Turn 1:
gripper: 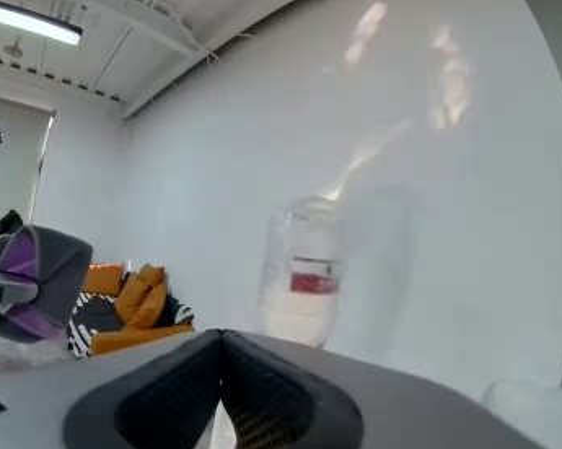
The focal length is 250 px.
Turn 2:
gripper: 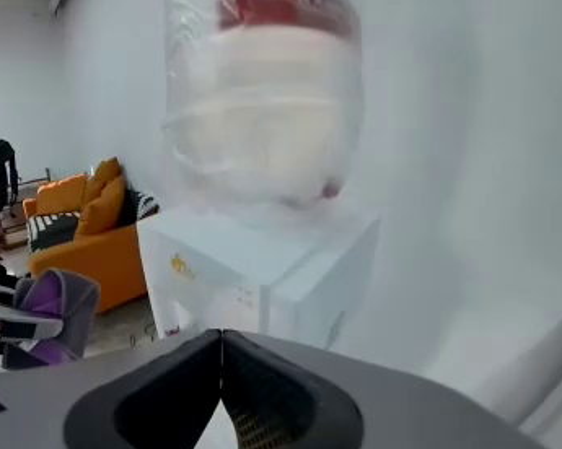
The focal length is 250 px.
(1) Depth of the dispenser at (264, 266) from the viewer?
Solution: 0.8 ft
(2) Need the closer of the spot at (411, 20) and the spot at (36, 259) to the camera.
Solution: the spot at (411, 20)
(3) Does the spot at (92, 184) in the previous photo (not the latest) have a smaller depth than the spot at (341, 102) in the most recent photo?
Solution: no
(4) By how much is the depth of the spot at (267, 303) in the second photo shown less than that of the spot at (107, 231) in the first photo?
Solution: 8.2 ft
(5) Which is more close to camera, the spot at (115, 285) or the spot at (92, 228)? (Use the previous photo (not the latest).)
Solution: the spot at (115, 285)
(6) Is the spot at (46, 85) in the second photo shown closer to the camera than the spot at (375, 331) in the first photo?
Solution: no
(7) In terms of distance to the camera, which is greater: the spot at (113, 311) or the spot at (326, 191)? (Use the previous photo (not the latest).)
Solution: the spot at (113, 311)
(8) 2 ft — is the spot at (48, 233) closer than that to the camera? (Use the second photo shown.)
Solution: no
